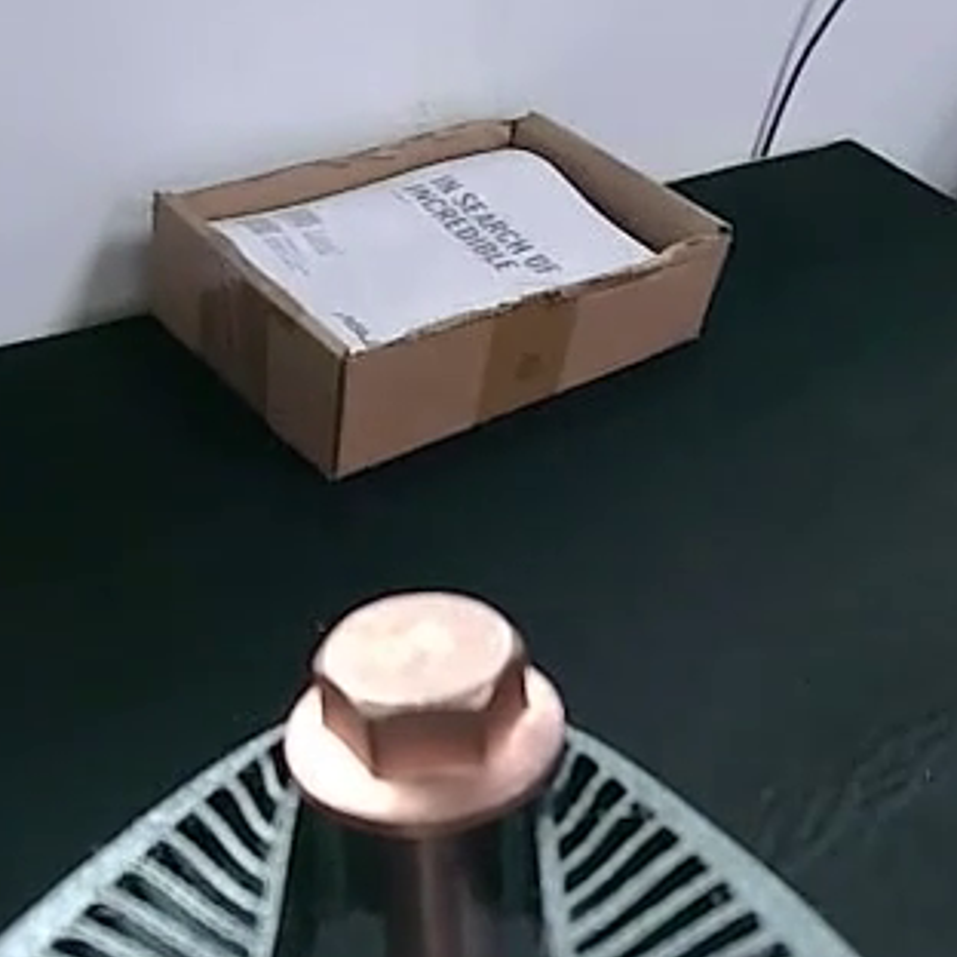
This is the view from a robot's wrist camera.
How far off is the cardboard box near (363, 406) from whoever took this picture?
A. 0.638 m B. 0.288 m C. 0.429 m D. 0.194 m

C

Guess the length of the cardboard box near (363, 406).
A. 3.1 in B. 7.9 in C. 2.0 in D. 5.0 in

B

